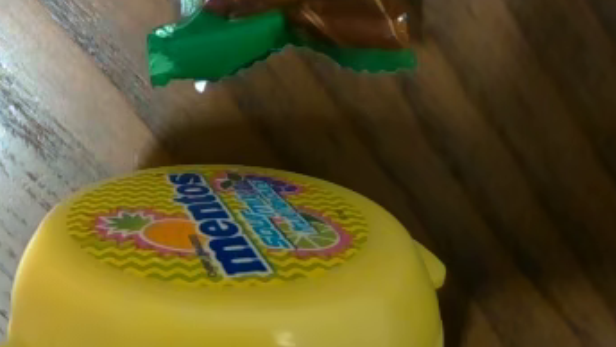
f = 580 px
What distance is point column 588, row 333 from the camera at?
12.7 cm
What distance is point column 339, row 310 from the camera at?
6.1 cm
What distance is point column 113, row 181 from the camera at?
8.5 cm
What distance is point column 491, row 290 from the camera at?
12.0 cm
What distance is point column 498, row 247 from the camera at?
11.7 cm
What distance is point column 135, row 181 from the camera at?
8.5 cm
